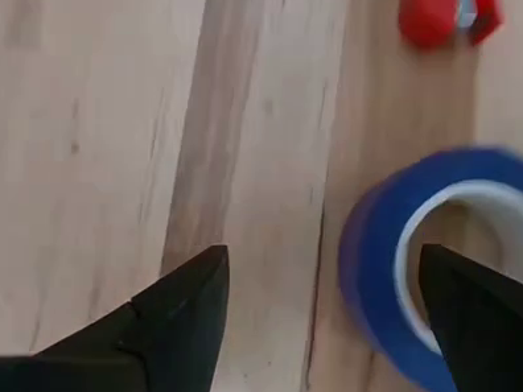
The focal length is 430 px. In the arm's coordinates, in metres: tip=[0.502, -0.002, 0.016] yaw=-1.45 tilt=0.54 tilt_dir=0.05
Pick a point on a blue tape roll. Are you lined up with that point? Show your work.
Blue tape roll: at (484, 178)
Where the gripper would land: (323, 260)
Gap right in the image ≈ 0.038 m
Gap up in the image ≈ 0.021 m
Image right, in the arm's axes = (cos(yaw), sin(yaw)) = (cos(-1.45), sin(-1.45)) = (0.121, -0.993)
Image up, in the arm's axes = (-sin(yaw), cos(yaw)) = (0.993, 0.121)
Move = gap right * image right + gap up * image up = 0.038 * (0.121, -0.993) + 0.021 * (0.993, 0.121) = (0.025, -0.035) m
New position = tip + move = (0.502, -0.002) + (0.025, -0.035) = (0.527, -0.037) m
Distance to move = sqrt(0.025^2 + (-0.035)^2) = 0.043 m
Lined up (within 0.02 m)? 0.043 >= 0.02, so no
